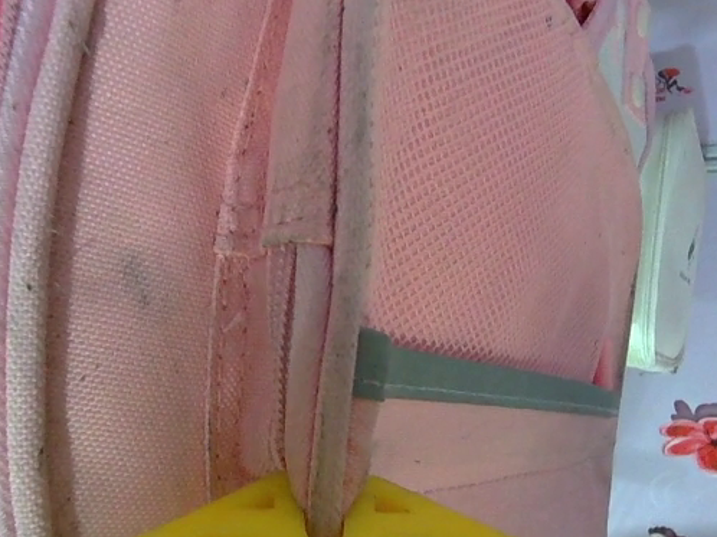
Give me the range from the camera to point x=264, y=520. It's 72 millimetres away.
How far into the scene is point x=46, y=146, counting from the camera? 75 millimetres or so.
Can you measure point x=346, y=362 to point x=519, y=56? Approximately 81 millimetres.
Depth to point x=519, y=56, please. The depth is 123 millimetres.
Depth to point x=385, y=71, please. Its depth is about 87 millimetres.
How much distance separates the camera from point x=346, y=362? Maybe 77 millimetres.
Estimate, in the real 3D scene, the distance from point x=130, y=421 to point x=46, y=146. 43 millimetres or so.
